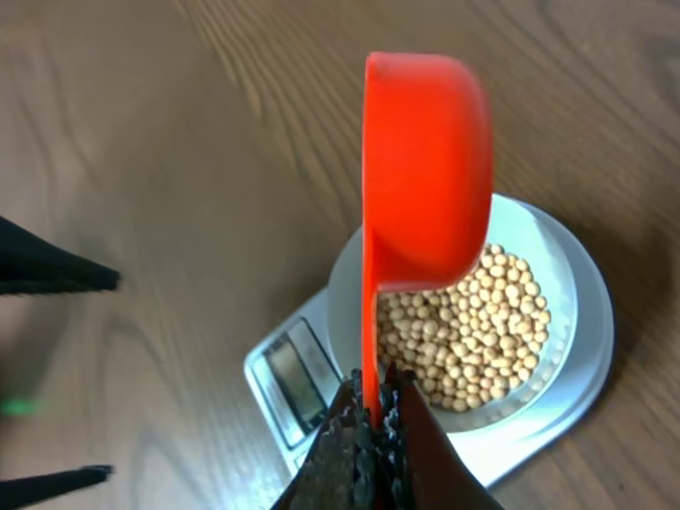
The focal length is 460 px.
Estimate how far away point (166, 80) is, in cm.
49.7
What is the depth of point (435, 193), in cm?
9.3
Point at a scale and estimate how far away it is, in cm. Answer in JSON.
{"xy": [292, 374], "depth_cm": 30.3}
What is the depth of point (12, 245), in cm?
20.7
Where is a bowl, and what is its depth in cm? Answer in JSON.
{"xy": [516, 231], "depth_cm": 22.1}
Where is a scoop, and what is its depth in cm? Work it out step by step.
Pixel: (428, 129)
Edge pixels: (365, 239), (484, 241)
Apparent size = sqrt((484 - 365)^2 + (241 - 239)^2) = 119 px
Physical size ≈ 2.6 cm
Depth = focal length * physical size / apparent size = 460 * 2.6 / 119 = 10.1 cm
